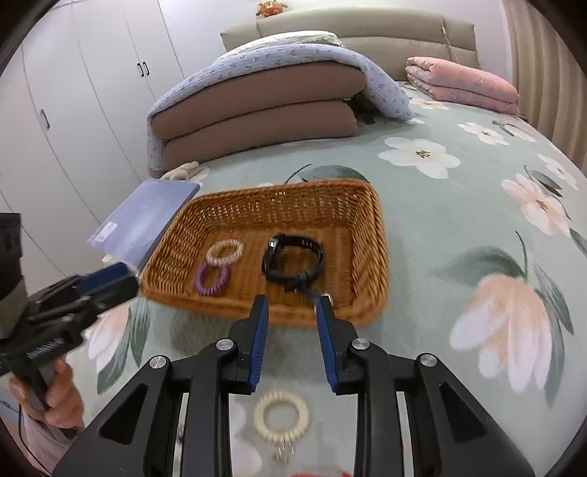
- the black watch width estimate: 5.9 cm.
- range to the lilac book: 36.8 cm.
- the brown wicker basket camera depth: 29.3 cm.
